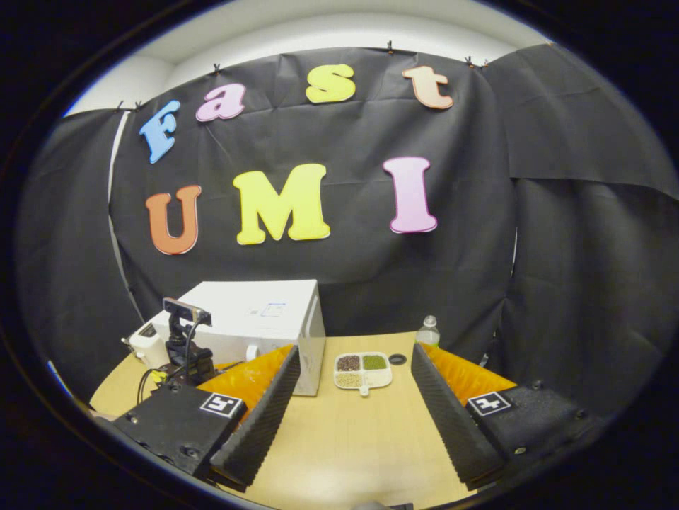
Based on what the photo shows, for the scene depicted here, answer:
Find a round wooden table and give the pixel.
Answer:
(352,439)

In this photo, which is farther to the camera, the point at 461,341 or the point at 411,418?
the point at 461,341

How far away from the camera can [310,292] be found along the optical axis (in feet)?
2.00

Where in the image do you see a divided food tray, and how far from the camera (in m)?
(362, 370), 0.551 m

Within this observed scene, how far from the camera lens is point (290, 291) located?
61.8 cm

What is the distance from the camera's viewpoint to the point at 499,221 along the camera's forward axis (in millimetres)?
720

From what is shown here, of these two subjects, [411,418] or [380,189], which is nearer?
[411,418]

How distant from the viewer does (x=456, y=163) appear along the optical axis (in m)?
0.71

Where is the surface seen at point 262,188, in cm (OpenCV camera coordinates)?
(-28.5, -27.8, 77.2)

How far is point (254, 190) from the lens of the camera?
77.0 centimetres

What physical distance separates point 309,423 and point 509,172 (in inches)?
46.44

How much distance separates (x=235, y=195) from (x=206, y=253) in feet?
0.95

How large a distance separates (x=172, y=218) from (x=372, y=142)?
0.89 meters

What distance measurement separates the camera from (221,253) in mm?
813

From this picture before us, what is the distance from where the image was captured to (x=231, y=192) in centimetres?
75.8

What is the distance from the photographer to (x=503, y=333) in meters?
0.77

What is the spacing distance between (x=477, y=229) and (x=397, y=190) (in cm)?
35.5

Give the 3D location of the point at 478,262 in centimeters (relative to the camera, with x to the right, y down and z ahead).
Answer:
(54.6, 3.0, 77.0)

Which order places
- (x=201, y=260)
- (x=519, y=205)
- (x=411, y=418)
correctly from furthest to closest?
(x=201, y=260)
(x=519, y=205)
(x=411, y=418)

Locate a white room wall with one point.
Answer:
[332, 32]
